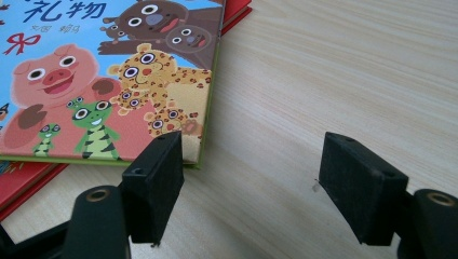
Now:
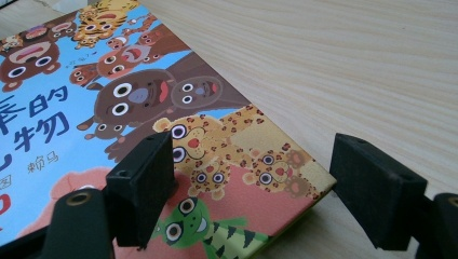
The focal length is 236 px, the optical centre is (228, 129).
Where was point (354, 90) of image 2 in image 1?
out of view
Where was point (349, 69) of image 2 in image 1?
out of view
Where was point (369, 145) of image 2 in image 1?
on the gripper
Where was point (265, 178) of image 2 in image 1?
moved
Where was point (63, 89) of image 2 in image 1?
out of view
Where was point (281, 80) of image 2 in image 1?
out of view
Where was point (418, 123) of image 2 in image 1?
out of view
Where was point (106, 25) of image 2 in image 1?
out of view
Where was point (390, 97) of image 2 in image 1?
out of view
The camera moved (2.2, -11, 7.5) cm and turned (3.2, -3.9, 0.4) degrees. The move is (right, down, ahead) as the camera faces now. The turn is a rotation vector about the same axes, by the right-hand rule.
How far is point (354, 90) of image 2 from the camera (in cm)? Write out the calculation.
Match in image 1: out of view, so can't triangulate
Depth: about 15.5 cm
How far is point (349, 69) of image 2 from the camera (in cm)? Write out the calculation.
Match in image 1: out of view, so can't triangulate
Depth: about 16.5 cm
